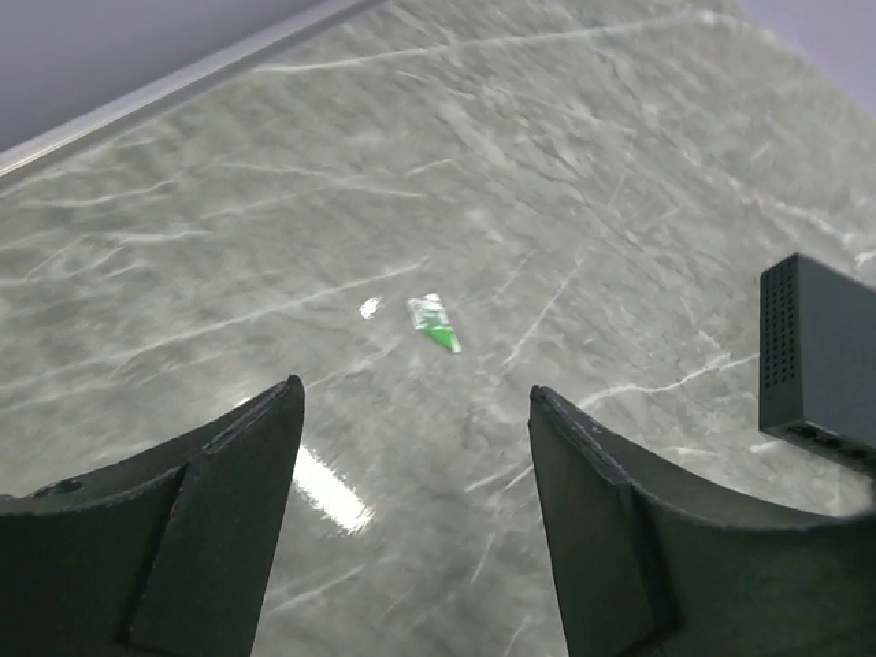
Relative to the hand, does the black power adapter at (816,311) fall on the left or right?
Answer:
right
Depth estimate for the black power adapter at (816,311), please.
Answer:
roughly 27.5 cm
